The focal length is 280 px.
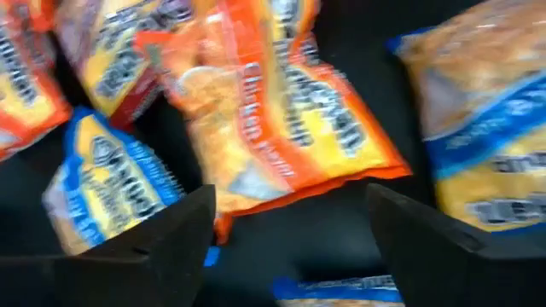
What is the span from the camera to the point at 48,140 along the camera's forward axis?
269mm

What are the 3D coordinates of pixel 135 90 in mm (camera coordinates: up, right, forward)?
(46, -99, 203)

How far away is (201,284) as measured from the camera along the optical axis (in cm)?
21.8

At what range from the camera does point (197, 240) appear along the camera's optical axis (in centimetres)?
8.6

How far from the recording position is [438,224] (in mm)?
73

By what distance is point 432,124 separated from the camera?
0.478 feet

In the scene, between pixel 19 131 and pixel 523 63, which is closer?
pixel 523 63

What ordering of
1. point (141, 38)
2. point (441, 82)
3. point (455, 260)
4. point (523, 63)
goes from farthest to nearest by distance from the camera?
point (141, 38) > point (441, 82) > point (523, 63) > point (455, 260)

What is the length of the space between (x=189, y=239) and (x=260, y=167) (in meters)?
0.083

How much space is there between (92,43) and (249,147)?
0.471 feet

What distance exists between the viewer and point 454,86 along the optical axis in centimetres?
13.1

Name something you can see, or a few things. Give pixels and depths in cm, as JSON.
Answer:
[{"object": "orange packet", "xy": [273, 128], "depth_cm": 15.8}]

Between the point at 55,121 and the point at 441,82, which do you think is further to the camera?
the point at 55,121

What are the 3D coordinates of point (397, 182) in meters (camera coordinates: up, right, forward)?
(-0.018, 0.079, 0.174)

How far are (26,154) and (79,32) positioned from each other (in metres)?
0.158

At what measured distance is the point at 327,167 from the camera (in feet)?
0.500

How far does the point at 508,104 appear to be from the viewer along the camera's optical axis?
120mm

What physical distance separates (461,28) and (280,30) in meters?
0.089
